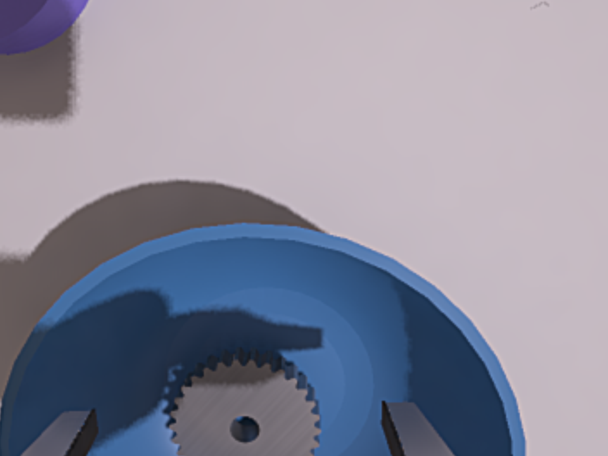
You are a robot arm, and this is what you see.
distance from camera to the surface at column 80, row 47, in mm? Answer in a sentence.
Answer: Relative to the camera, the surface at column 80, row 47 sits at a depth of 145 millimeters.
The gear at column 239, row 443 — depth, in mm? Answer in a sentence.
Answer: The z-distance from the camera to the gear at column 239, row 443 is 157 millimeters.
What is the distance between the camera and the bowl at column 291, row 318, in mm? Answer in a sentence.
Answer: The distance between the camera and the bowl at column 291, row 318 comes out to 159 millimeters.
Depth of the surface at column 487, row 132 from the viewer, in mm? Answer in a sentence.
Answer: The camera is separated from the surface at column 487, row 132 by 151 millimeters.
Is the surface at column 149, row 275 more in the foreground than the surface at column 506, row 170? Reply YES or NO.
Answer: YES.
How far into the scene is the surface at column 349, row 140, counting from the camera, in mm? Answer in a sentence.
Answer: Along the camera's viewing axis, the surface at column 349, row 140 is 151 millimeters out.
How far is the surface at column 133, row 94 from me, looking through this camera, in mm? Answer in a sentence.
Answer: The surface at column 133, row 94 appears at a camera distance of 148 millimeters.
